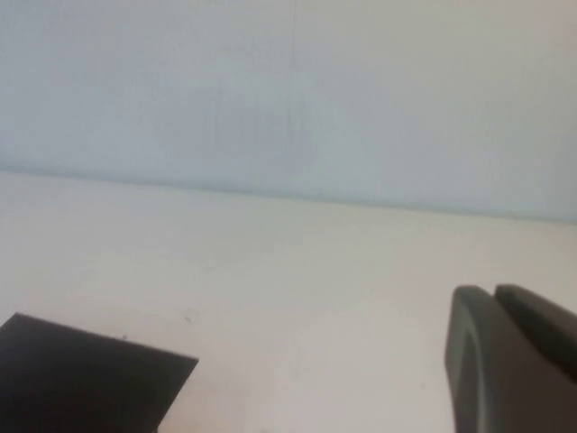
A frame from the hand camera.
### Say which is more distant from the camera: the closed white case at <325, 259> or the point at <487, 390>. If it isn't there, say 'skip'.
skip

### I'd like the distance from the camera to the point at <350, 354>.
About 0.485 metres from the camera.

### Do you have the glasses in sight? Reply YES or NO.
NO.

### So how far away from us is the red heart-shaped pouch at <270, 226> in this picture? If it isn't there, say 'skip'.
skip

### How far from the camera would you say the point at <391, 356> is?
I'd say 0.487 metres.

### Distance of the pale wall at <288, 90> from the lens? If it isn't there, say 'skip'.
Close to 0.691 metres.

